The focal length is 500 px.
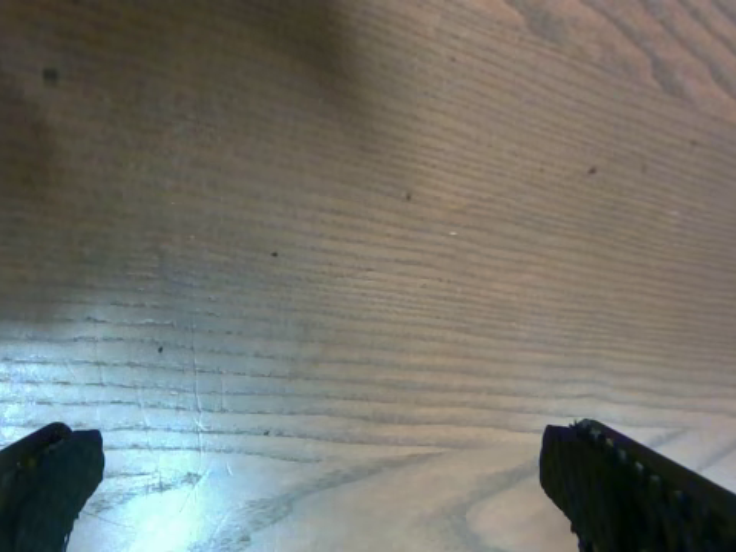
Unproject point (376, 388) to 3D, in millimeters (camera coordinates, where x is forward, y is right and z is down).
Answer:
(202, 3, 45)

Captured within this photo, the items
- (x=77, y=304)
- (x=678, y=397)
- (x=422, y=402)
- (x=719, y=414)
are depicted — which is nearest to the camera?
(x=77, y=304)

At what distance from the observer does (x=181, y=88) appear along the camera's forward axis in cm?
14.3

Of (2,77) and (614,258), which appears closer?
(2,77)

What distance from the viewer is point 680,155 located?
0.265 metres

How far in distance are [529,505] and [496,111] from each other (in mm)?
201

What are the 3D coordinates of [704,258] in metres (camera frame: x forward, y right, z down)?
(0.297, 0.188, -0.010)

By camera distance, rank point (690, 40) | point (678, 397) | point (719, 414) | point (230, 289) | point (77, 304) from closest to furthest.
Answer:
point (77, 304) < point (230, 289) < point (690, 40) < point (678, 397) < point (719, 414)

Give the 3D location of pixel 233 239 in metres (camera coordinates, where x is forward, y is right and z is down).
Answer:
(0.160, -0.044, -0.012)

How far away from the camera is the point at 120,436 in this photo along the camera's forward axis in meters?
0.155

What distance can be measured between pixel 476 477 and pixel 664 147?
0.186 metres

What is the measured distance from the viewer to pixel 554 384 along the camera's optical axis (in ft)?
0.841

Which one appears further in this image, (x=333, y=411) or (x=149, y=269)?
(x=333, y=411)

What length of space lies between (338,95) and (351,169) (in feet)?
0.082

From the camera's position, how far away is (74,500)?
0.283ft

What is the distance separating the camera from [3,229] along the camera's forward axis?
0.127m

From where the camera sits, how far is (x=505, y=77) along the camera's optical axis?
201mm

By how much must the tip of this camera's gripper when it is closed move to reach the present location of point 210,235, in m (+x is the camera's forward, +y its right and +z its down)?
(0.061, -0.041, -0.047)

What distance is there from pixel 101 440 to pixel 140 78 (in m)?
0.113

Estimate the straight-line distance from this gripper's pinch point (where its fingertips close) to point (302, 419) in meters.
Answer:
0.097

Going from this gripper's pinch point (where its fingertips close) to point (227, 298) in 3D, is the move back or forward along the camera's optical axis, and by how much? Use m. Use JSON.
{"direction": "forward", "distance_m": 0.069}

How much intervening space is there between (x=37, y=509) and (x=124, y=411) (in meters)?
0.083

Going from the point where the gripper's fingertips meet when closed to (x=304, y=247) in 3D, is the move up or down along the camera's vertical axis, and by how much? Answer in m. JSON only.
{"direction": "up", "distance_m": 0.044}

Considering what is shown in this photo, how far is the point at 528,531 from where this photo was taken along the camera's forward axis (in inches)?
10.79

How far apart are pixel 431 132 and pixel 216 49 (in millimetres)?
83

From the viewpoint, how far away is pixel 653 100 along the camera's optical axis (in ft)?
0.810

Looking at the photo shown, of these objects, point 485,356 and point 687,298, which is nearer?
point 485,356
